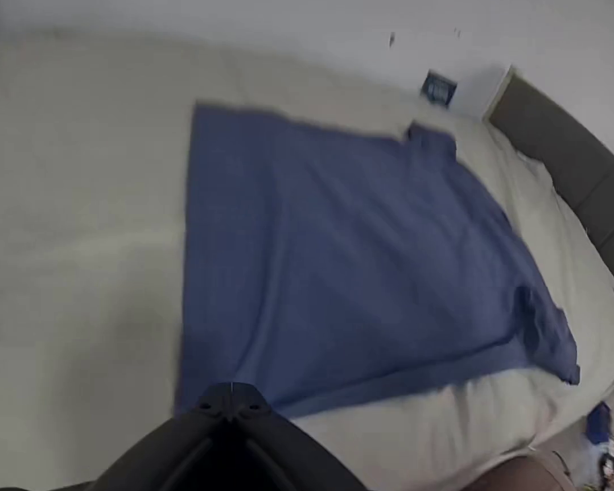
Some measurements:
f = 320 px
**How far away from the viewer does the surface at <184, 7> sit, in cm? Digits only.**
85.2

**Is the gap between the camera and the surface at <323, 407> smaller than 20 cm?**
No.

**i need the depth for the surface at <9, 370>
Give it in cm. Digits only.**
15.8

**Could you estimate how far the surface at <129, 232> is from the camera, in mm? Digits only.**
281

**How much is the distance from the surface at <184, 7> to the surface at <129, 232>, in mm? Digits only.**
1013

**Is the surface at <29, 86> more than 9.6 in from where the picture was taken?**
Yes.

